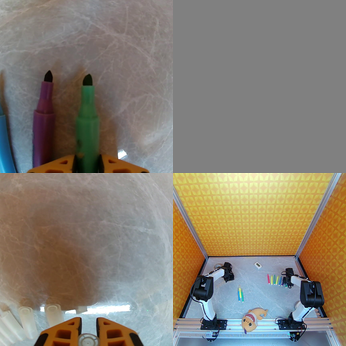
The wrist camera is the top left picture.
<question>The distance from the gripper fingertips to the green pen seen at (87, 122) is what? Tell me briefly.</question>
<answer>3.1 cm away.</answer>
